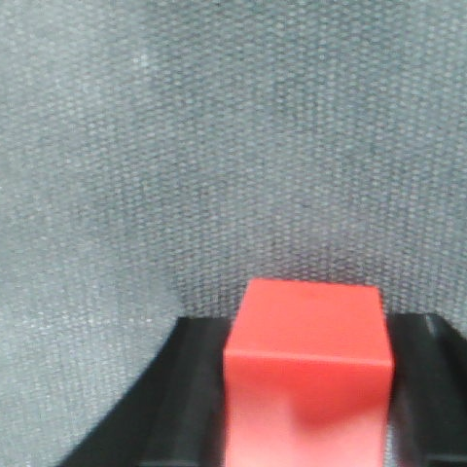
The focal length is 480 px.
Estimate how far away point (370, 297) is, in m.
0.121
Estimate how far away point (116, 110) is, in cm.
12.1
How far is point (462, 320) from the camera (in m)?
0.131
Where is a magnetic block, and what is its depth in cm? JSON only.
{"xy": [309, 362], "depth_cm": 8.6}
